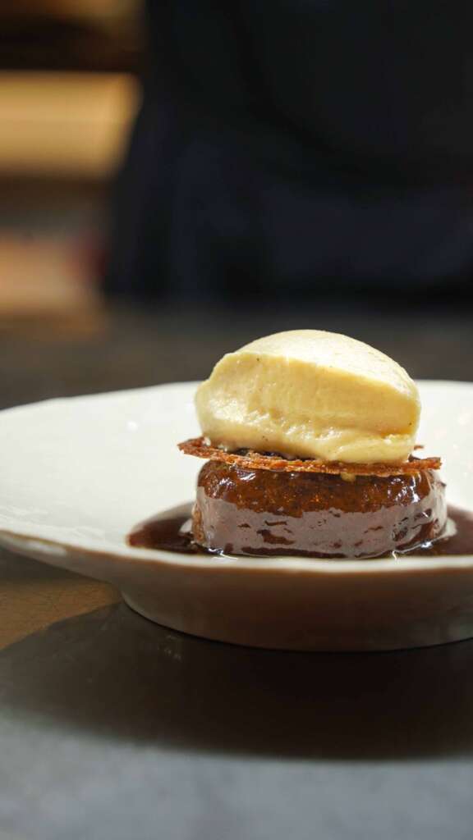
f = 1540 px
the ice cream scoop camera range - 422 millimeters.
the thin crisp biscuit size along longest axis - 71 millimeters.
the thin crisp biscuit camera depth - 418 millimeters.
